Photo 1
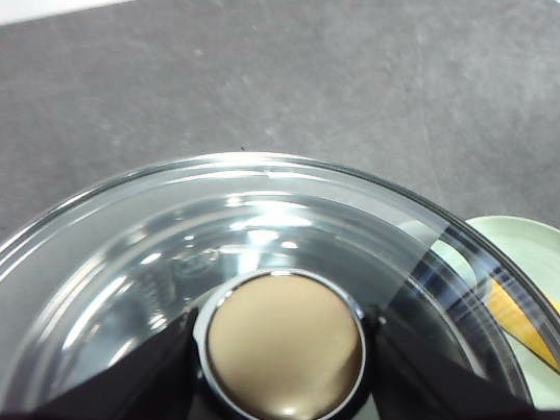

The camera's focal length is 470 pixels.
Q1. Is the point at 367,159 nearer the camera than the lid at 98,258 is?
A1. Nope.

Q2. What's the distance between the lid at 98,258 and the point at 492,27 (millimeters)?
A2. 699mm.

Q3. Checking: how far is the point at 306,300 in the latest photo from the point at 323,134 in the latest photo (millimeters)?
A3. 423mm.

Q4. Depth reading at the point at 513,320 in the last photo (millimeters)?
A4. 175mm.

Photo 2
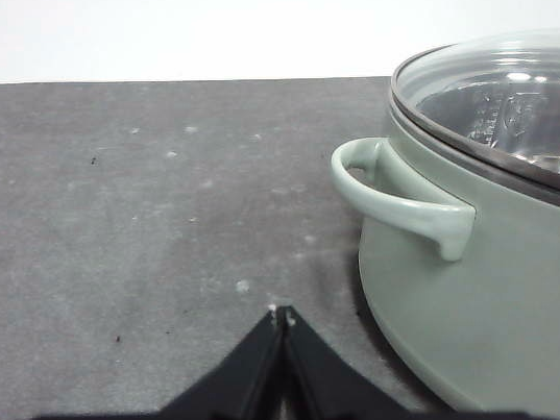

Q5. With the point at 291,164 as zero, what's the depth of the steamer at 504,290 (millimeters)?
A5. -307mm.

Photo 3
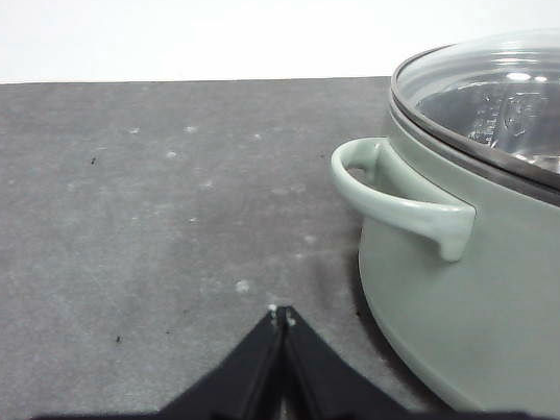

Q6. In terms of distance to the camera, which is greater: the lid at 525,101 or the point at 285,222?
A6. The point at 285,222.

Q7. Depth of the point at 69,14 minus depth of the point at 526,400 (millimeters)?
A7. 477mm.

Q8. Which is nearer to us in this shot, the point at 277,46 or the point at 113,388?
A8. The point at 113,388.

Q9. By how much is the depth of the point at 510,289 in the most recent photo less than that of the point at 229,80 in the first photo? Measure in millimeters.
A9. 381mm.

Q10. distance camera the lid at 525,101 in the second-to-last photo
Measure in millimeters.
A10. 319mm.

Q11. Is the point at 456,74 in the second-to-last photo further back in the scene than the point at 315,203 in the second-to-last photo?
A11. Nope.

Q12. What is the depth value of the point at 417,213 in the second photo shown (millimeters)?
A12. 175mm.

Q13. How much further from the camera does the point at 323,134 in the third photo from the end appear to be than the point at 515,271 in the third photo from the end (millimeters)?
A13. 338mm.

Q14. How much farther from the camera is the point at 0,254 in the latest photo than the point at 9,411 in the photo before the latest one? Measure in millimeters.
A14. 111mm.

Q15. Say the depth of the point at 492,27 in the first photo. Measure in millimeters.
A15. 696mm.

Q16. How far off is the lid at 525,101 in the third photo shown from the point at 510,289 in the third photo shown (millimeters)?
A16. 193mm.

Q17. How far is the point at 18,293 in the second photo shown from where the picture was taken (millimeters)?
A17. 314mm.

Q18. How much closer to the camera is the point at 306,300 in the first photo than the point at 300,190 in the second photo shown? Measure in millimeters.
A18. 326mm.

